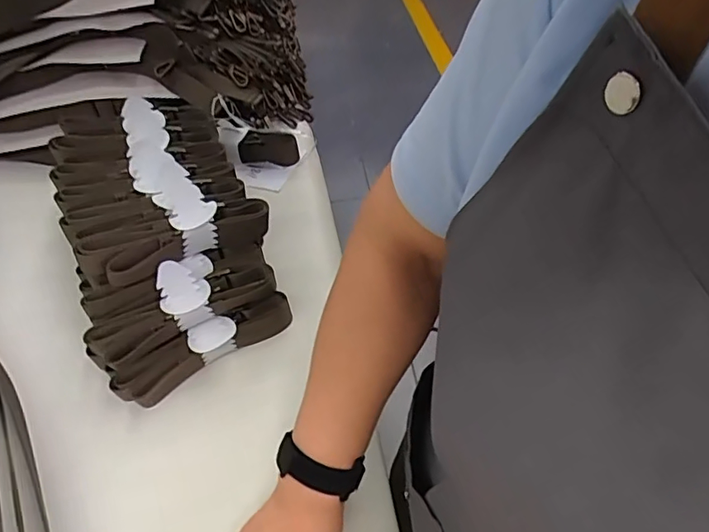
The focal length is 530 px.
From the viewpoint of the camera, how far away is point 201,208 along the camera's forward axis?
22.50 inches

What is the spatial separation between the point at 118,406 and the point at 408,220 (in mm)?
379

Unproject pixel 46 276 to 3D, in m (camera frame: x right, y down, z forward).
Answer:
(-0.389, 0.013, 0.674)

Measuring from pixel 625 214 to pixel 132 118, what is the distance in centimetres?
62.7

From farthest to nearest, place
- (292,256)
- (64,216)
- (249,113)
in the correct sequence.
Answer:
(249,113)
(292,256)
(64,216)

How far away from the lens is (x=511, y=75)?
247 mm

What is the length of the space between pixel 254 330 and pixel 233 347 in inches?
1.19

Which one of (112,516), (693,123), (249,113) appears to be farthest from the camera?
(249,113)

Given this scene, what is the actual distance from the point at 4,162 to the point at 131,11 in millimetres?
303

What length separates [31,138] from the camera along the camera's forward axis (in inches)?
32.22

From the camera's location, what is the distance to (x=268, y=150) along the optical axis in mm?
789

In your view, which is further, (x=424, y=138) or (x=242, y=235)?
(x=242, y=235)

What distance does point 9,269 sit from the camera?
27.08 inches

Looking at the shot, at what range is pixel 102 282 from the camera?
1.856ft

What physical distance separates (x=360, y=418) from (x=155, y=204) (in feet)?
1.103

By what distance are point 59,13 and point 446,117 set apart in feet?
2.464

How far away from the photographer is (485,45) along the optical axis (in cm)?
26.5

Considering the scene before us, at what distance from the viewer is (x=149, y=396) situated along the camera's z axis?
54.4 centimetres

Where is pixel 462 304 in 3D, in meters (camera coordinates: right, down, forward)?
(0.055, 0.019, 0.270)

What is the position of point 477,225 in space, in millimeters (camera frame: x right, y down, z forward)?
(60, -20, 259)

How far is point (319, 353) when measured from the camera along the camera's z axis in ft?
1.360

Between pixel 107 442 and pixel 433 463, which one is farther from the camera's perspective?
pixel 107 442

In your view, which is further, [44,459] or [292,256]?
[292,256]
